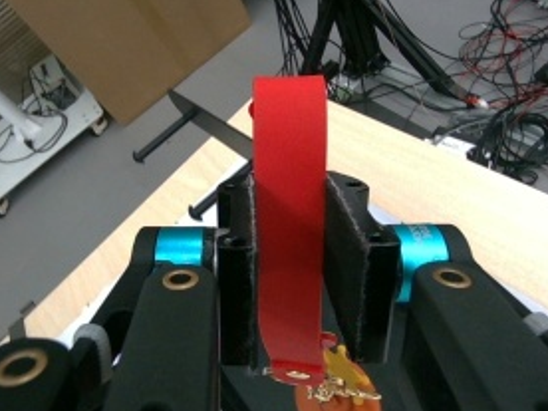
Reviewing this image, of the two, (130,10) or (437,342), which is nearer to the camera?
(437,342)

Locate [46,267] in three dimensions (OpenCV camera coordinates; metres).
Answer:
(-0.849, 0.230, 1.559)

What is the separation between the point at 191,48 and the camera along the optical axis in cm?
182.6

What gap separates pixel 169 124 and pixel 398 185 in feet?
4.892

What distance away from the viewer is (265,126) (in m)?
0.095

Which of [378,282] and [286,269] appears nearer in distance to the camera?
[378,282]

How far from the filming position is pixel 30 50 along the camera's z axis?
6.778 ft

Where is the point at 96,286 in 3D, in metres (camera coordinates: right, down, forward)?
(-0.205, 0.094, 0.486)

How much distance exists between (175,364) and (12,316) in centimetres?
173.8

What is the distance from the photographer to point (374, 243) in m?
0.076

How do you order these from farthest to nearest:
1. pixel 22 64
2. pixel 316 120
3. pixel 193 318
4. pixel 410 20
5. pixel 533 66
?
pixel 22 64 → pixel 410 20 → pixel 533 66 → pixel 316 120 → pixel 193 318

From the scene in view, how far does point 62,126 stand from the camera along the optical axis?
191.7 cm

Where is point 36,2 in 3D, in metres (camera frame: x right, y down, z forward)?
(-0.818, -0.699, 1.408)

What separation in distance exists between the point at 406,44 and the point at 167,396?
134.6cm

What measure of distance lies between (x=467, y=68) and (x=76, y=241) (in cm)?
144.2

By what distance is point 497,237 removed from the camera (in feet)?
1.145

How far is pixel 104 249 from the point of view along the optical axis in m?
0.517

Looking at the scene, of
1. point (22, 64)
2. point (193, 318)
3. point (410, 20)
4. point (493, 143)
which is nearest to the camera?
point (193, 318)

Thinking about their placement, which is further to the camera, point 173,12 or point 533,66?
point 173,12

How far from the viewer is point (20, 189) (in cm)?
192.6

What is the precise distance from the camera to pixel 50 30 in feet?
4.868

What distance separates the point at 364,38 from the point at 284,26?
277 mm

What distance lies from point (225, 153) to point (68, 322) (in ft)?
0.867
